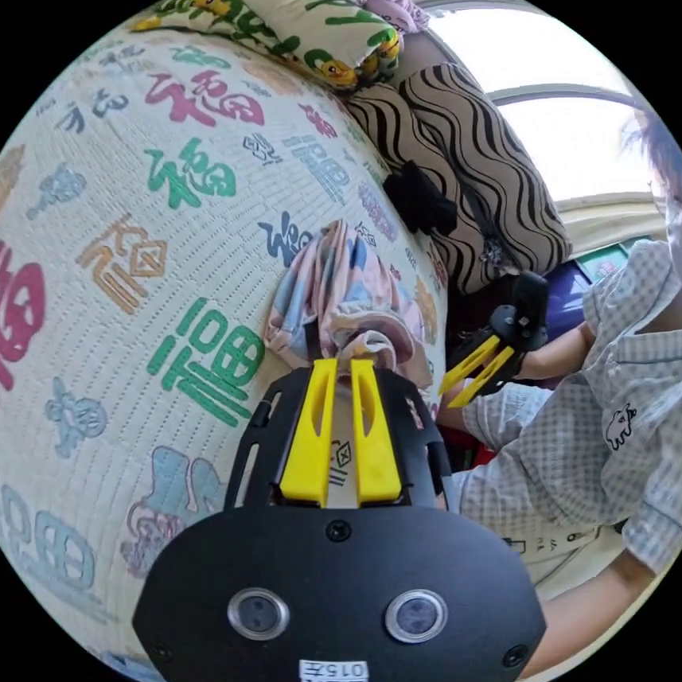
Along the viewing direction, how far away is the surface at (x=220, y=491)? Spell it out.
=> One hundred seventy-nine millimetres
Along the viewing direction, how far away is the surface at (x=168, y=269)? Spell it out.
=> One hundred eighty-one millimetres
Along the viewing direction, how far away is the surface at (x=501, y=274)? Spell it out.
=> One thousand thirty-eight millimetres
